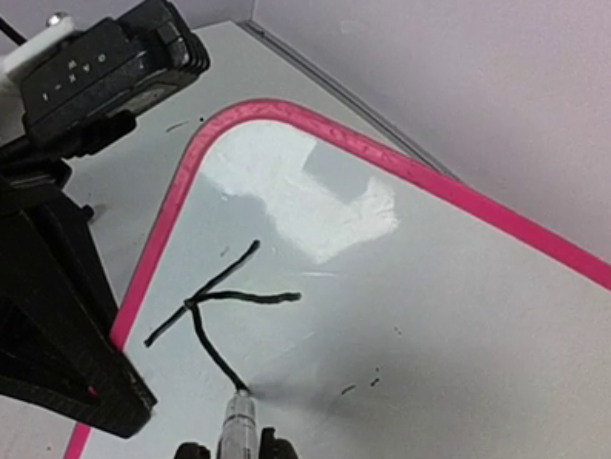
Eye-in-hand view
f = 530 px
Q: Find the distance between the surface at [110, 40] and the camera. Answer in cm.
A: 12.6 cm
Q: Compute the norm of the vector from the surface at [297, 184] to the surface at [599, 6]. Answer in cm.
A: 39.3 cm
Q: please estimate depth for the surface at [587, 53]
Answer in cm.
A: 41.1 cm
